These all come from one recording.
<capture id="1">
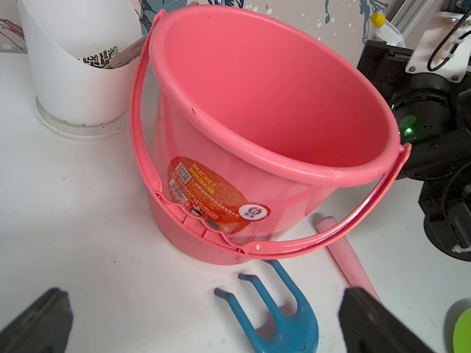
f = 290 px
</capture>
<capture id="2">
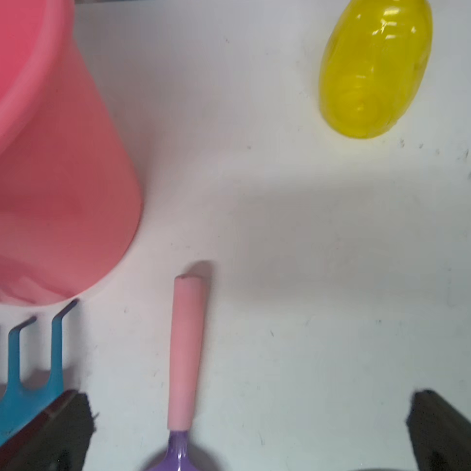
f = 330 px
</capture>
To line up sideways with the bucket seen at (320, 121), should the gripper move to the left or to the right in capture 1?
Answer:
right
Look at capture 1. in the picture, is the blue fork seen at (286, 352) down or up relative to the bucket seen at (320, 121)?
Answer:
down
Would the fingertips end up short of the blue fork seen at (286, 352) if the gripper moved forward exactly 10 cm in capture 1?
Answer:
No
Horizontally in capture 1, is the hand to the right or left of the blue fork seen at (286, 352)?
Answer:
left
